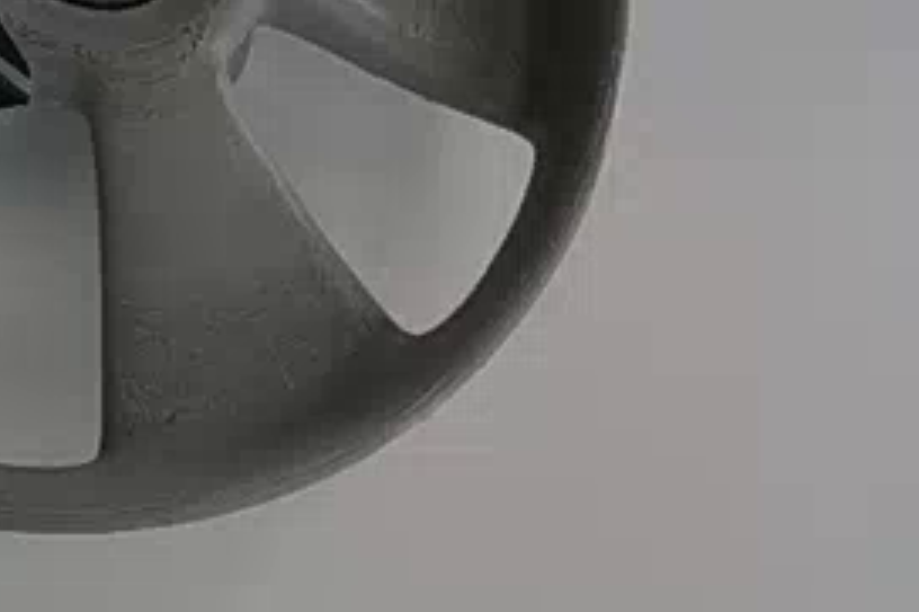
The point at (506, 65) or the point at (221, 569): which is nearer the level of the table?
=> point at (221, 569)
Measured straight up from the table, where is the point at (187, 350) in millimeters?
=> 90
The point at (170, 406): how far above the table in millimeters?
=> 91
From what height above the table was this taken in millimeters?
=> 284
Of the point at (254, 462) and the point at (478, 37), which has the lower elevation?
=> point at (478, 37)
